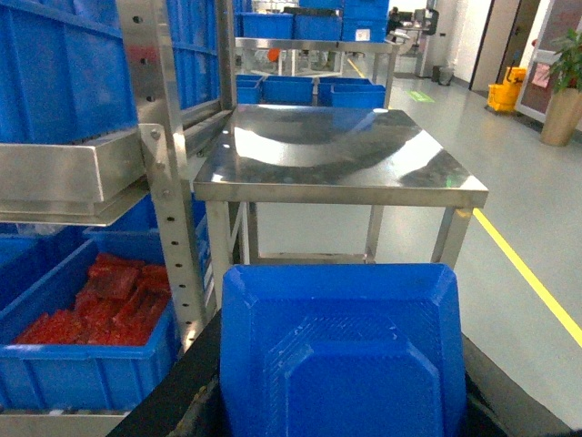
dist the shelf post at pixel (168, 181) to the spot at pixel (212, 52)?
701 millimeters

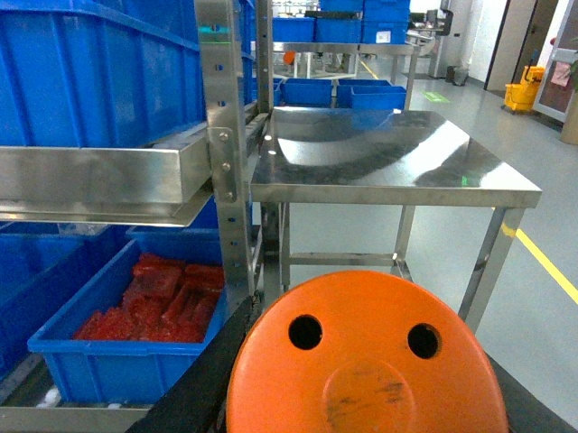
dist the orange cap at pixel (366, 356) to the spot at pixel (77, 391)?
876 millimeters

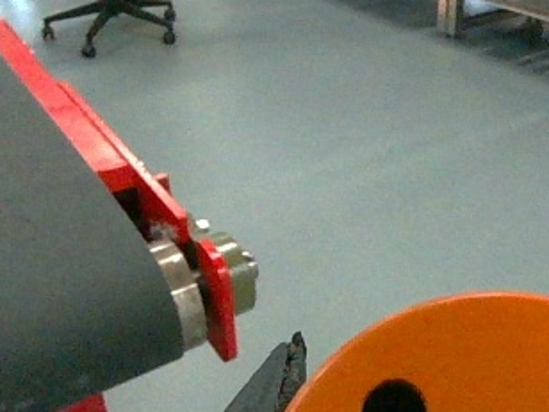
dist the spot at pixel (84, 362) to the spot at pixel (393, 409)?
445 millimeters

